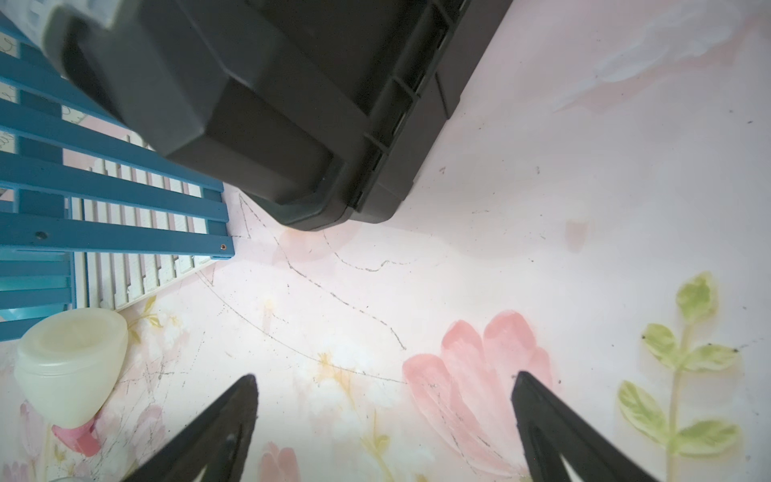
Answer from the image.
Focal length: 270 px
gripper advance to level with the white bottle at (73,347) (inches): 5.6
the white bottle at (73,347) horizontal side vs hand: left
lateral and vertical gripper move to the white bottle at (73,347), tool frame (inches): left: 13.1 and down: 5.6
